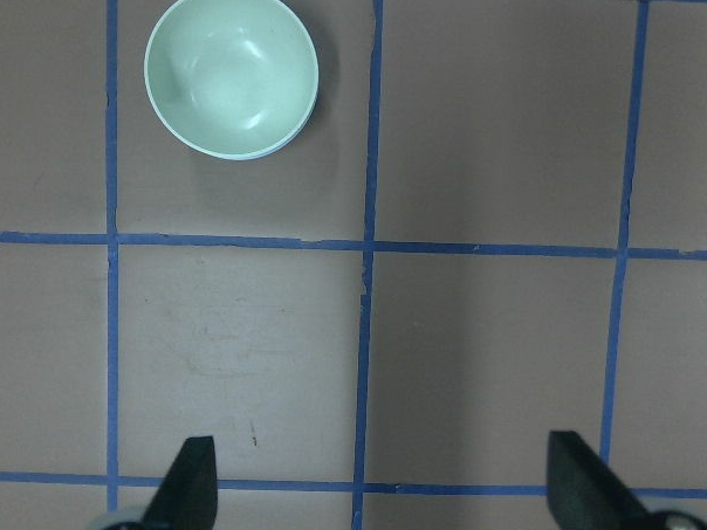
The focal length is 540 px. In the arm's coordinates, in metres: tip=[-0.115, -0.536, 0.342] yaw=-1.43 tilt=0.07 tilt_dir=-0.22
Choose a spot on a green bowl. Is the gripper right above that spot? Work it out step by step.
Green bowl: at (232, 70)
Spot straight below the gripper: (343, 292)
Gap right in the picture ≈ -0.097 m
Gap up in the picture ≈ 0.206 m
Picture right, in the arm's axes = (cos(yaw), sin(yaw)) = (cos(-1.43), sin(-1.43)) = (0.140, -0.990)
Picture up, in the arm's axes = (-sin(yaw), cos(yaw)) = (0.990, 0.140)
Move = gap right · picture right + gap up · picture up = -0.097 · (0.140, -0.990) + 0.206 · (0.990, 0.140) = (0.190, 0.125) m
Goal = tip + move = (-0.115, -0.536) + (0.190, 0.125) = (0.075, -0.411) m
Length of the move = √(0.190² + 0.125²) = 0.227 m
Lined up (within 0.02 m)? 0.227 ≥ 0.02, so no
